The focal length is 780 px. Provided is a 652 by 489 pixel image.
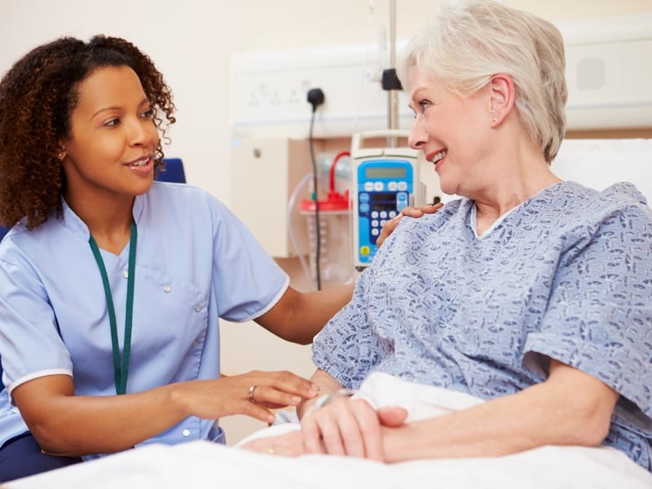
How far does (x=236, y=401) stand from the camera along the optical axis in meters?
1.31

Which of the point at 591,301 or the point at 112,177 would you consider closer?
the point at 591,301

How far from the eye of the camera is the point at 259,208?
2622 millimetres

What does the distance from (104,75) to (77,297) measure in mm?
432

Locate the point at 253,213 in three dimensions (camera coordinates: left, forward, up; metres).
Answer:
(0.25, 2.64, 0.10)

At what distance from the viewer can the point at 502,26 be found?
1.31 metres

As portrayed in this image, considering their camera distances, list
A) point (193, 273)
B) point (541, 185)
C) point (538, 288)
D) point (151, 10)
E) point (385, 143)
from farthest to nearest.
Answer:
point (151, 10), point (385, 143), point (193, 273), point (541, 185), point (538, 288)

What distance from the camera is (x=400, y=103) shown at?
2.53 meters

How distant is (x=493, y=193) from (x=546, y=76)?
0.72 feet

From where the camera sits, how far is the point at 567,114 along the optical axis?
2.24 m

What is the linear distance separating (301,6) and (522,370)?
1847mm

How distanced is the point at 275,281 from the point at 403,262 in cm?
45

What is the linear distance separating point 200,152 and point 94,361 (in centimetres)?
154

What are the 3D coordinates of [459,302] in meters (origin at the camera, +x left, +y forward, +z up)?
(-0.21, 1.26, -0.09)

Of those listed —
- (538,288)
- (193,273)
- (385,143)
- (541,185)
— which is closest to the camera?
(538,288)

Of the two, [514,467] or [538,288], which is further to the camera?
[538,288]

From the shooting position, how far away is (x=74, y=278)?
151cm

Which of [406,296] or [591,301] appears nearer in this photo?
[591,301]

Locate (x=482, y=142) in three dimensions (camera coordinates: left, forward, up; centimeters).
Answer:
(-27, 134, 18)

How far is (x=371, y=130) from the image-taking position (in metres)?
2.44

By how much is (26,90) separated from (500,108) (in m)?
0.89

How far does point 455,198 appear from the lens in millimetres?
1627

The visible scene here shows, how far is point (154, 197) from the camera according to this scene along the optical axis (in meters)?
1.68
